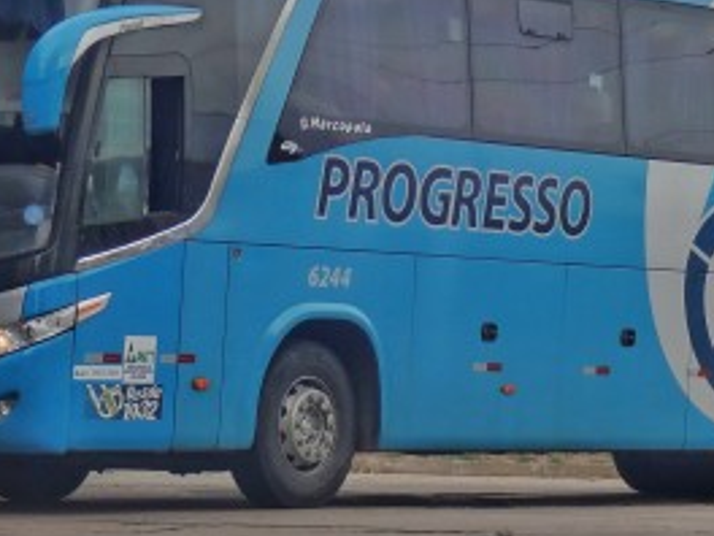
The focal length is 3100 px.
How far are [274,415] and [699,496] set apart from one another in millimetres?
7380

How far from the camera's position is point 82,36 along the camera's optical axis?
56.3 ft

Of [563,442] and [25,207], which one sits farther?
[563,442]

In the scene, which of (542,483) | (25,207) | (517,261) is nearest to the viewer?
(25,207)

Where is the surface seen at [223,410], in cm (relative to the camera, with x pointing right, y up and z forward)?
(-79, -84, 1840)

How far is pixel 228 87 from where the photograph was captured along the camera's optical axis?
18.2 metres

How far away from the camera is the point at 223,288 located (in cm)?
1839

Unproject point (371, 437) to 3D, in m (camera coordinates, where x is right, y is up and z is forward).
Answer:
(0.09, -1.07, 19.67)

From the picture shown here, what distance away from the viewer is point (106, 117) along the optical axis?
699 inches

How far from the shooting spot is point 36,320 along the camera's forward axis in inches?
688

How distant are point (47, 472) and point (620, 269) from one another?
4220 mm

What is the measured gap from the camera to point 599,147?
21380 mm

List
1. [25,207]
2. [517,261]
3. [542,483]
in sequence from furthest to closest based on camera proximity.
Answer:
[542,483]
[517,261]
[25,207]

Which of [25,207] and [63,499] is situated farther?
[63,499]

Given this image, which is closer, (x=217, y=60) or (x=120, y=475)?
(x=217, y=60)

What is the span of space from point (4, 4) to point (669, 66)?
586 centimetres

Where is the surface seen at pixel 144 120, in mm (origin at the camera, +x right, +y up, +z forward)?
(-1229, 853, 17926)

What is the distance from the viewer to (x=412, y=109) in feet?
64.5

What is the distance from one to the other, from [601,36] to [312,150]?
331 centimetres

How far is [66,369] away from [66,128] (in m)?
1.36

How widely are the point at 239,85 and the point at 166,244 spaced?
41.4 inches

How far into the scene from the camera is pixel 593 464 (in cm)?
3651

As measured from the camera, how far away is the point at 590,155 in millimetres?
21305
